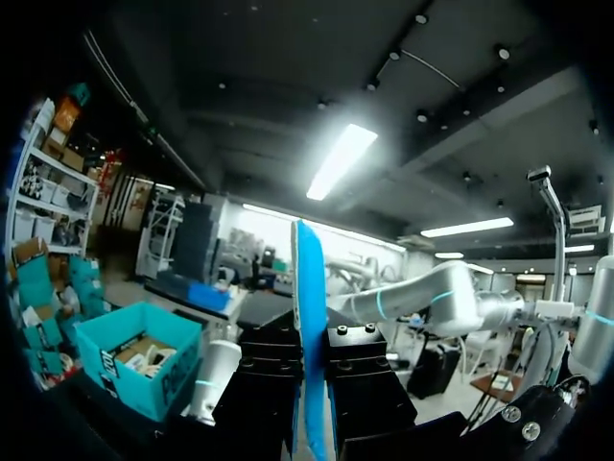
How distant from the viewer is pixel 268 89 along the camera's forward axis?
1923mm

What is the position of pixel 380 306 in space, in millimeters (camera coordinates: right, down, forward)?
(195, 204, 541)

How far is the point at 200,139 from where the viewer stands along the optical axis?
124.61 inches

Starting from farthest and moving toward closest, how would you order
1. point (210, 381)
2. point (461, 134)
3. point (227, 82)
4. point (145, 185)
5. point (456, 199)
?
point (145, 185) → point (456, 199) → point (227, 82) → point (461, 134) → point (210, 381)

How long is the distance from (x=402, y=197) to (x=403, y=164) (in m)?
1.227

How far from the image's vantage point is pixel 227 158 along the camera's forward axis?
377.4 centimetres

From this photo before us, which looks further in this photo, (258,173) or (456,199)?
(258,173)

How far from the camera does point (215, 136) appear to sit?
304.9 cm

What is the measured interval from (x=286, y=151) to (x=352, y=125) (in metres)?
1.802

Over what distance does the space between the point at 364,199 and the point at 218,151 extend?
3090mm

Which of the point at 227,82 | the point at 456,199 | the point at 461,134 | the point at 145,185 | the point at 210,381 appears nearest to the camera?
the point at 210,381

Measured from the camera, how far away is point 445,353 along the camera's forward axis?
143.0 centimetres

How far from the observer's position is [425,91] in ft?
4.597

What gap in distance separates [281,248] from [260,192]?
1.433 meters

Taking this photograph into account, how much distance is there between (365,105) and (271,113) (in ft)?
4.116

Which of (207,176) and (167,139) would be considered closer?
(167,139)

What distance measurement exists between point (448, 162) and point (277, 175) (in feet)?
10.371

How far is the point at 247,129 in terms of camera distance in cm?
270.1

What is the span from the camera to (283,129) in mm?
2537

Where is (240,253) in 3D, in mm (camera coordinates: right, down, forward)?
(-1731, 400, 4620)

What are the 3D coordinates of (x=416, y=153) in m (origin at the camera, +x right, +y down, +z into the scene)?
(1.260, -1.008, 2.090)

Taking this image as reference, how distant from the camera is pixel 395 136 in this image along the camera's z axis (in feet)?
7.232

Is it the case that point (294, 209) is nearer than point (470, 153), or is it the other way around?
point (470, 153)
